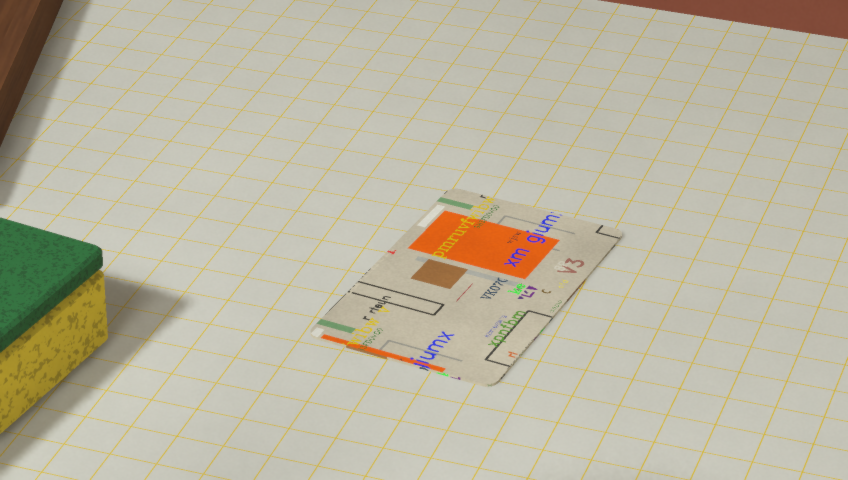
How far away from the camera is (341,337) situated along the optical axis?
72.3cm

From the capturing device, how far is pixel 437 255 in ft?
2.487

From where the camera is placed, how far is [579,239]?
766 millimetres

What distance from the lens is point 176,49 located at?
864 mm

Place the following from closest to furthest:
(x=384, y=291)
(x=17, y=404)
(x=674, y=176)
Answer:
1. (x=17, y=404)
2. (x=384, y=291)
3. (x=674, y=176)

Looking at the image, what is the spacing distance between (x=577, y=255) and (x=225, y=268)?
96 mm

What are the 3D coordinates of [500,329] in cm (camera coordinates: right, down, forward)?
(2.0, 2.3, 72.7)

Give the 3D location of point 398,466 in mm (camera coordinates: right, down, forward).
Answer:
(-6, 55, 676)

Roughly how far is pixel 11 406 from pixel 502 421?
0.122 m

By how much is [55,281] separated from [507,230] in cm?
13.9

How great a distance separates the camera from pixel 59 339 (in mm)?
698

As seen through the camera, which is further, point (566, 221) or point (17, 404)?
point (566, 221)

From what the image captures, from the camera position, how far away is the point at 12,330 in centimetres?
67.6

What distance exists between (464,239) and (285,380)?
0.083 metres

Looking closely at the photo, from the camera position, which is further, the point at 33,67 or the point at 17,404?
the point at 33,67

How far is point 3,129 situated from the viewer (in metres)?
0.814

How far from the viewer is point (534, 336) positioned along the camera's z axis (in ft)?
2.375
